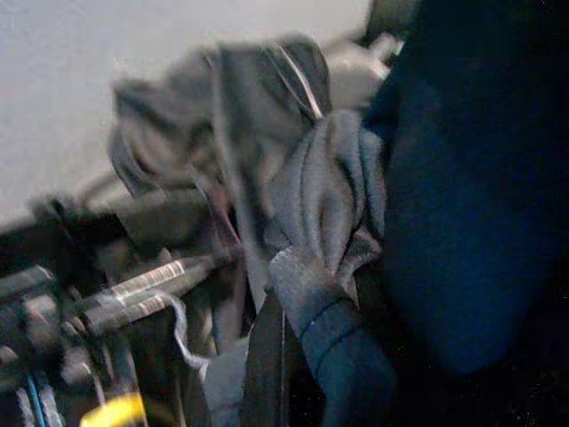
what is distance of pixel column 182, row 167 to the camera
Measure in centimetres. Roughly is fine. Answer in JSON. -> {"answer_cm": 19}
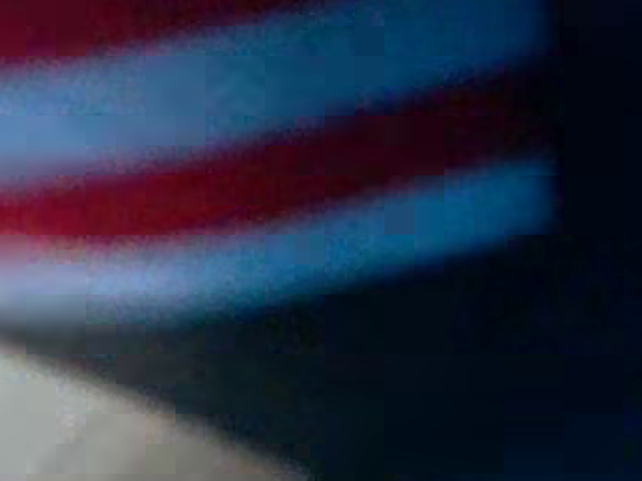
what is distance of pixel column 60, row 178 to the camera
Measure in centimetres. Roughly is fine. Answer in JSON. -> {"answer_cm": 8}
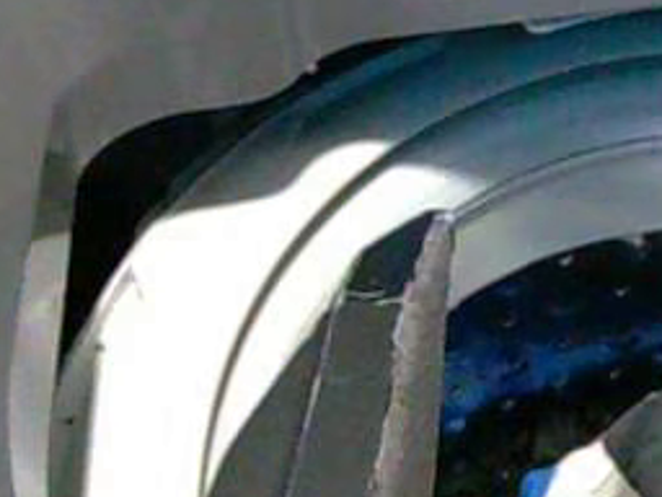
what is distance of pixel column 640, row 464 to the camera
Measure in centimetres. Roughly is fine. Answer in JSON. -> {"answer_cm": 37}
